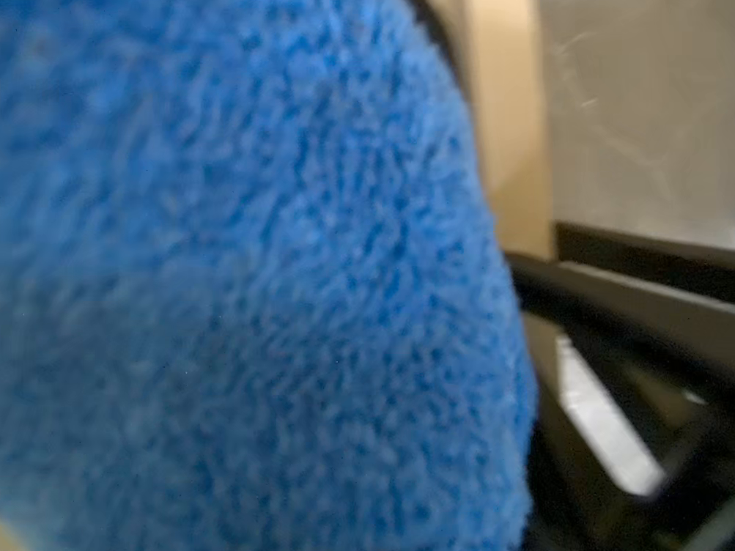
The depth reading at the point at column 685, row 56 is 6.9 inches.
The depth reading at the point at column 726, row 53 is 7.3 inches.
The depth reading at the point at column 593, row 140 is 6.5 inches.
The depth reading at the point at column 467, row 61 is 5.0 inches.
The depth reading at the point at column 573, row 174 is 6.4 inches.
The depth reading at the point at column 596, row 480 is 4.4 inches.
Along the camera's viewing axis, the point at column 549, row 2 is 5.8 inches out.
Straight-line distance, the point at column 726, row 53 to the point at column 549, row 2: 3.5 inches.
